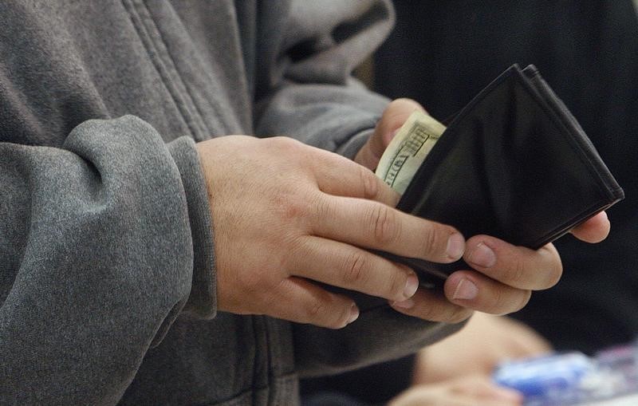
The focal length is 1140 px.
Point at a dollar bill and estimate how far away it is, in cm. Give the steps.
Pixel: (408, 150)
Endpoints: (387, 183), (431, 116)
Size in the image = √((431 - 387)² + (183 - 116)²) = 80 px
Actual size ≈ 4.3 cm
Distance from the camera = focal length × actual size / size in the image = 1140 × 4.3 / 80 = 61.3 cm
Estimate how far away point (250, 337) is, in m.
0.657
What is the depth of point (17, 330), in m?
0.533
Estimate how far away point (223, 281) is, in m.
0.572
